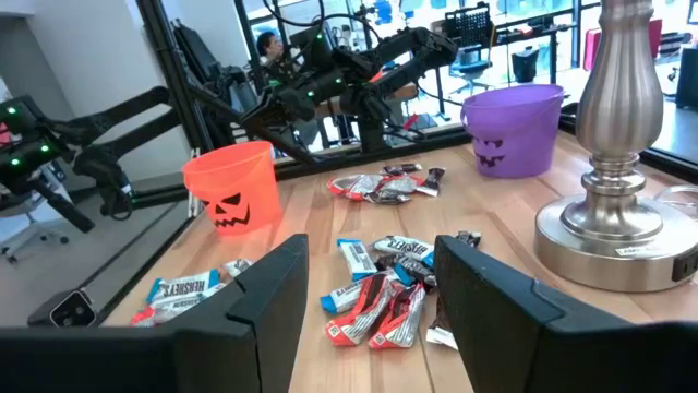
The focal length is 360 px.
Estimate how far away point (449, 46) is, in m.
0.765
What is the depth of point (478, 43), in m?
3.643
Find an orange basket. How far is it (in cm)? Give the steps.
Position in the image: (229, 176)
Endpoints: (197, 197), (275, 181)
Size in pixels = sqrt((275 - 197)**2 + (197 - 181)**2) = 80 px
True size ~ 12.1 cm
Depth = focal length * true size / size in pixels = 360 * 12.1 / 80 = 54.5 cm
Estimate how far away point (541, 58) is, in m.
3.764
